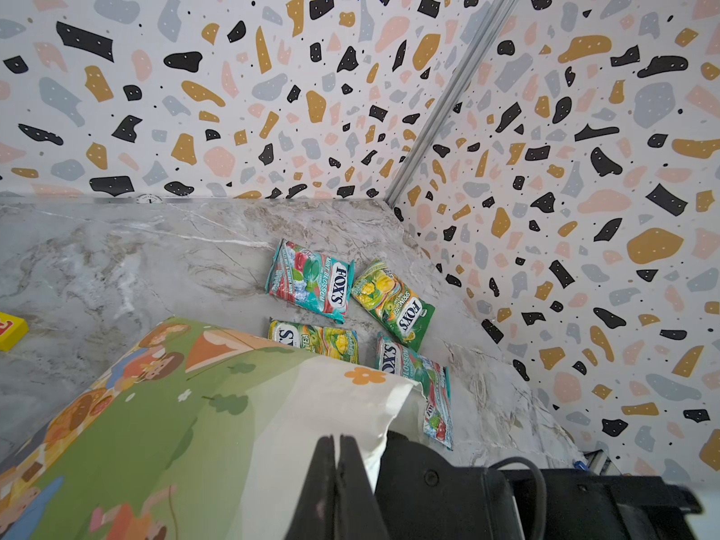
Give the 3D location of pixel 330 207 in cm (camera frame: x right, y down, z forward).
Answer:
(-7.4, -14.0, 74.1)

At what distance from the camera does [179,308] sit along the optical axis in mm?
406

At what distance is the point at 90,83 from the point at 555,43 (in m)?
0.78

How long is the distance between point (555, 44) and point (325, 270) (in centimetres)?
60.0

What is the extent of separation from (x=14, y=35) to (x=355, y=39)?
1.492 ft

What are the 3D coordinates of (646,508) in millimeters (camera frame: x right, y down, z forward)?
(136, 106, 148)

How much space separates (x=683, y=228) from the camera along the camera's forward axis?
1.730 feet

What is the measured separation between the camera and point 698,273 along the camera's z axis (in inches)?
20.47

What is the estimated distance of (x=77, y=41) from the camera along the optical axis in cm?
35.6

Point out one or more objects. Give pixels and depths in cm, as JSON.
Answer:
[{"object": "tall white paper carrier bag", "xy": [176, 421], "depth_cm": 17.7}]

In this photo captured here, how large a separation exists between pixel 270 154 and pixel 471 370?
56.7 centimetres

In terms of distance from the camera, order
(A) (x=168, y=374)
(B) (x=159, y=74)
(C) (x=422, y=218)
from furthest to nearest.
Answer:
(C) (x=422, y=218)
(B) (x=159, y=74)
(A) (x=168, y=374)

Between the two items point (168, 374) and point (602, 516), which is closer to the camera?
point (602, 516)

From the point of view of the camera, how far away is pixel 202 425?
167 millimetres

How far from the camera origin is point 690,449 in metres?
0.54

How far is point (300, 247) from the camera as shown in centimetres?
54.4

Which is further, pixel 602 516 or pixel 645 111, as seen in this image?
pixel 645 111

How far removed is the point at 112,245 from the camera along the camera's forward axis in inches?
16.48
